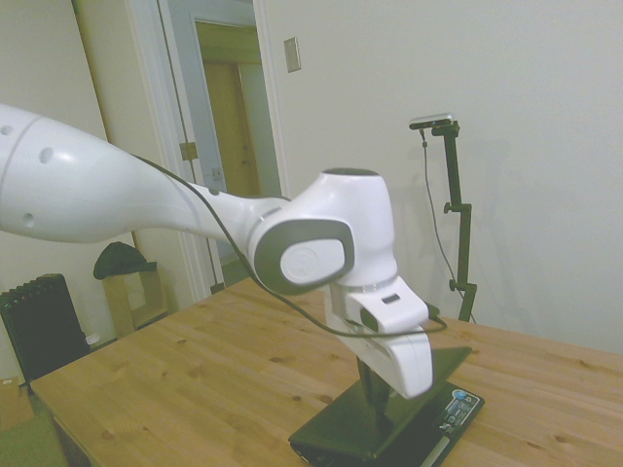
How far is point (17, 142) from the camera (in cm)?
30.6
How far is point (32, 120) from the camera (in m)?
0.325
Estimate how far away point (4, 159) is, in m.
0.300
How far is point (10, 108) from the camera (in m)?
0.326
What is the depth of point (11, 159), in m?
0.302
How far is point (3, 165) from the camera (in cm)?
30.0
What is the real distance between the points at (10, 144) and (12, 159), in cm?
1.2
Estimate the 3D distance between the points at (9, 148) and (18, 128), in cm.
2.0
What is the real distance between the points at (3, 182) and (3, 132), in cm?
4.0
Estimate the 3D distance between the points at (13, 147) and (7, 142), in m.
0.005
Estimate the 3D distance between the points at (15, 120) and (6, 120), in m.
0.006
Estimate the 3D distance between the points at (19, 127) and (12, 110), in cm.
2.6
